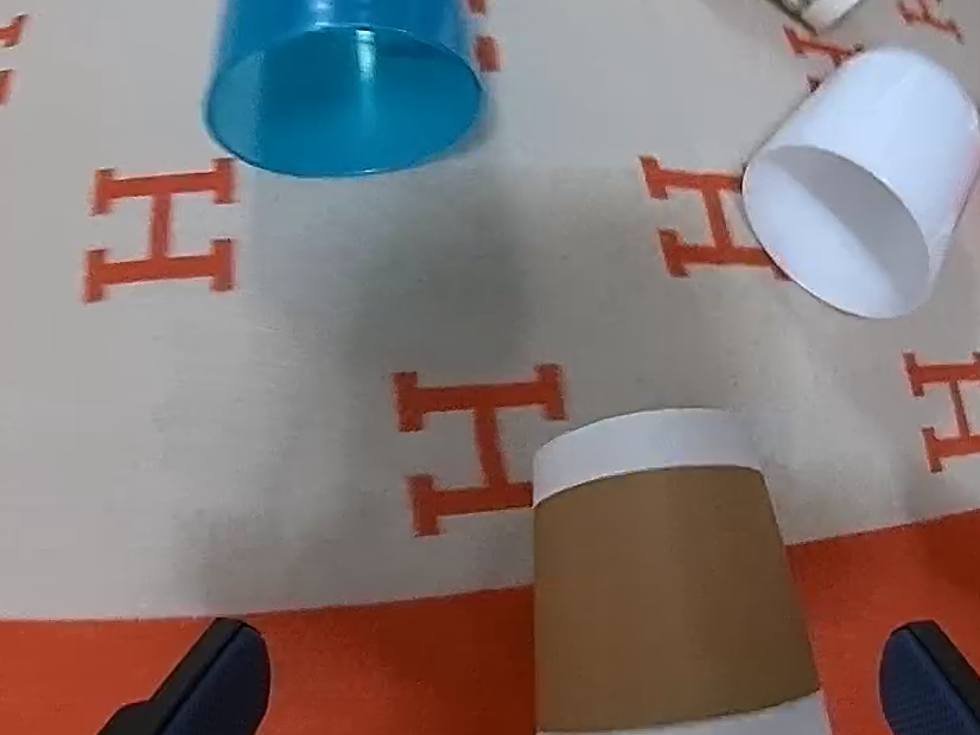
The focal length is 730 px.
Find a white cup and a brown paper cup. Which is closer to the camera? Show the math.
White cup: pixel (856, 197), depth ≈ 19.6 cm
Brown paper cup: pixel (678, 684), depth ≈ 12.9 cm
Comparison: 12.9 < 19.6
Closer: brown paper cup
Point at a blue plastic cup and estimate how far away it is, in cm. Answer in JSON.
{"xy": [342, 63], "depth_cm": 18.9}
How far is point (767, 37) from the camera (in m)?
0.264
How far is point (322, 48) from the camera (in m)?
0.188
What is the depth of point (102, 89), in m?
0.184
